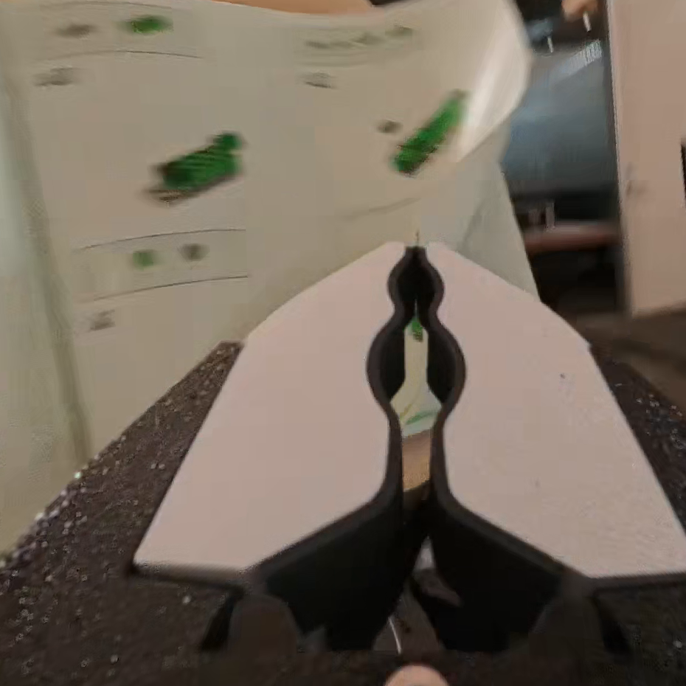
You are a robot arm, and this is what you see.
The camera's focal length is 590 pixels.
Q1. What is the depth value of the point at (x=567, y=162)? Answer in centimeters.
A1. approx. 380.8 cm

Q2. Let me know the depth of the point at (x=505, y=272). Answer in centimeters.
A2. approx. 26.8 cm

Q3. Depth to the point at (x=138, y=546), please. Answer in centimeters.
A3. approx. 7.1 cm

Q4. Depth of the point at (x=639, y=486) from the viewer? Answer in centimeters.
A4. approx. 7.1 cm

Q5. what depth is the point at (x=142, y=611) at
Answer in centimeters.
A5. approx. 6.5 cm

